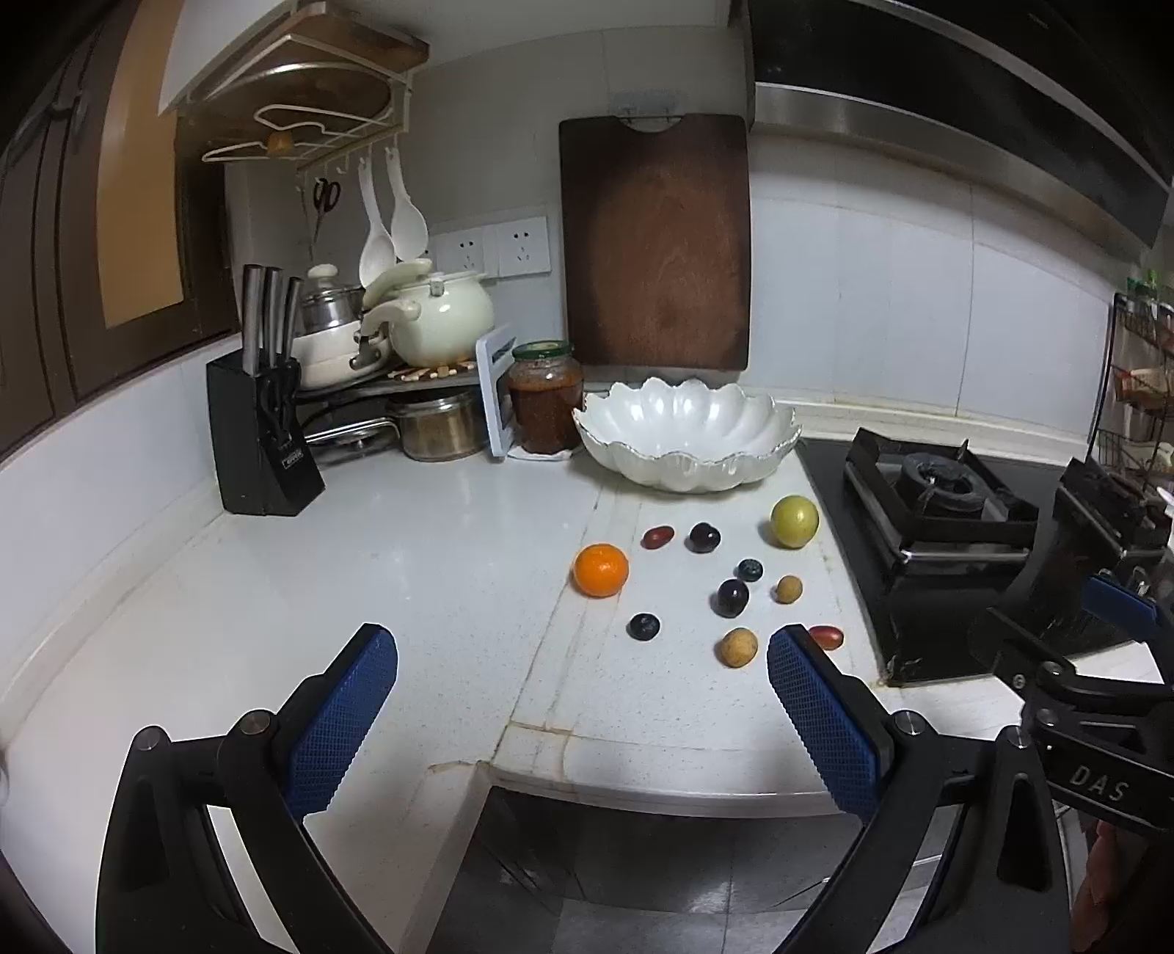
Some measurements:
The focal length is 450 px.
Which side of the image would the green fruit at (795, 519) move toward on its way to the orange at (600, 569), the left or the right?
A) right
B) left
B)
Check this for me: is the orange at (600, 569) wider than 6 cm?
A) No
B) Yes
A)
